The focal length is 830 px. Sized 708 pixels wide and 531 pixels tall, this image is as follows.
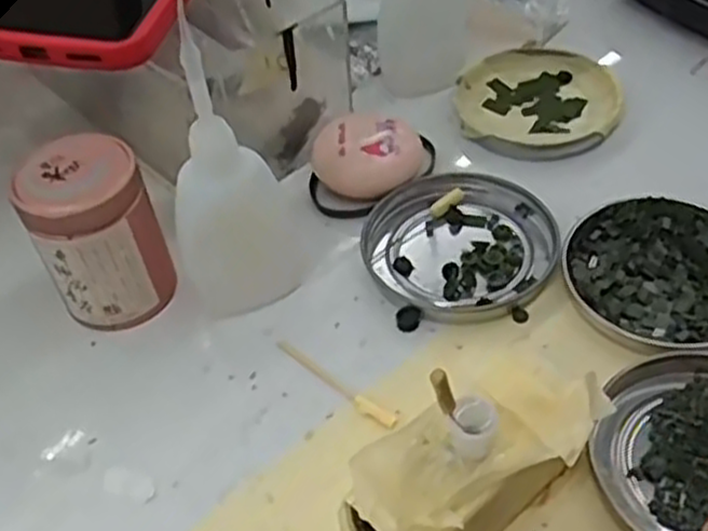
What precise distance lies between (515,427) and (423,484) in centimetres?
3.4

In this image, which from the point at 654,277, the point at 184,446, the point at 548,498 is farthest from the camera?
the point at 654,277

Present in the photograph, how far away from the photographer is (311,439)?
29.3 centimetres

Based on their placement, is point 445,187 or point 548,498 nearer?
point 548,498

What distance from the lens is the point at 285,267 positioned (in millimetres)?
329

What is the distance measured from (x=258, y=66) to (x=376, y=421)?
6.10 inches

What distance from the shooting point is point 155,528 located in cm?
27.5

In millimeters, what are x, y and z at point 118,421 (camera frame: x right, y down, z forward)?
(-84, 56, 303)

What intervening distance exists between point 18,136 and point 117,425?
0.636 feet

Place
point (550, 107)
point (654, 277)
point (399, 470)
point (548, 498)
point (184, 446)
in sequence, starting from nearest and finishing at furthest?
point (399, 470) → point (548, 498) → point (184, 446) → point (654, 277) → point (550, 107)

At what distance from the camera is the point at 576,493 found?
10.38 inches

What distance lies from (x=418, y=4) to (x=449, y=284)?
147mm

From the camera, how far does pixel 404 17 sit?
0.403 metres

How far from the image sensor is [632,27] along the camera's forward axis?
1.518ft

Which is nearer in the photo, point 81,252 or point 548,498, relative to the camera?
point 548,498

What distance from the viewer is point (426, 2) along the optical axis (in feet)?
1.301

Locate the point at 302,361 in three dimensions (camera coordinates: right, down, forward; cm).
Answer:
(-1.9, 3.6, 31.7)

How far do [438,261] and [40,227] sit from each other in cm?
15.2

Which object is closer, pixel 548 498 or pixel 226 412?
pixel 548 498

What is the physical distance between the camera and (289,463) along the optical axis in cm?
28.7

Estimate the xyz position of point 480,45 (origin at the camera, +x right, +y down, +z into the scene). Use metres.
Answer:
(0.073, -0.126, 0.474)

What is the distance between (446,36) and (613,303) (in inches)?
6.55

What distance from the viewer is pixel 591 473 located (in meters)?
0.263
